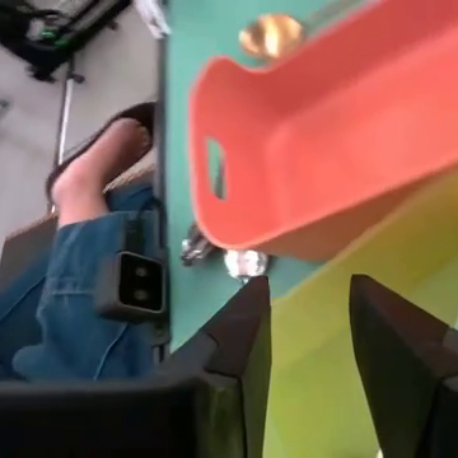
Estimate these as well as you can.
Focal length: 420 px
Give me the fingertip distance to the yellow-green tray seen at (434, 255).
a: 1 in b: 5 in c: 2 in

b

